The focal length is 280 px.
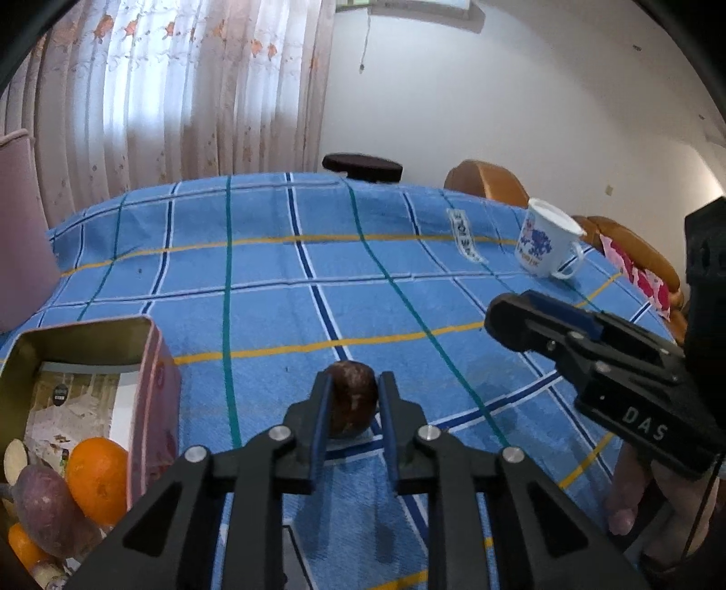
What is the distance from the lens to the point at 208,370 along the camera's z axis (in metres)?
0.16

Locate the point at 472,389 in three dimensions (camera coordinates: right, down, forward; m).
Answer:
(0.084, 0.056, 0.181)

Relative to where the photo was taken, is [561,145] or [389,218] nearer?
[389,218]

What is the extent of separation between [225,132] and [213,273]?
129.0 cm

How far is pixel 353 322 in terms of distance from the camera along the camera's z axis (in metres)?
0.22

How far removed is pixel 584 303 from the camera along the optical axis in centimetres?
31.0

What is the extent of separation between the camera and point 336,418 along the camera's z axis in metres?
0.12

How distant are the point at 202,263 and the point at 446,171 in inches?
95.97

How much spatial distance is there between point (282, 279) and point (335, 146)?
94.90 inches

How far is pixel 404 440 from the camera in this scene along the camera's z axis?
7.7 cm

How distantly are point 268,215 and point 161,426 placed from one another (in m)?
0.26

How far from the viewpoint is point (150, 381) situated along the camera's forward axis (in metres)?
0.11

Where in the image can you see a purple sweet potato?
[43, 504]

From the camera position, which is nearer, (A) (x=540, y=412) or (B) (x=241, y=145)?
(A) (x=540, y=412)

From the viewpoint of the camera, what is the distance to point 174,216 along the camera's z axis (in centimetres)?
26.9

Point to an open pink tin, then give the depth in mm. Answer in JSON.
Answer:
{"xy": [152, 363], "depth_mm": 115}

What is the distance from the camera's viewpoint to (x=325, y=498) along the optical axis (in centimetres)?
11.5

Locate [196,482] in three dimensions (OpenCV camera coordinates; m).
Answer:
(-0.041, 0.045, 0.053)

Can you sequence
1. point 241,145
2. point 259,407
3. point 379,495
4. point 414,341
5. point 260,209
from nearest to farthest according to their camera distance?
1. point 379,495
2. point 259,407
3. point 414,341
4. point 260,209
5. point 241,145
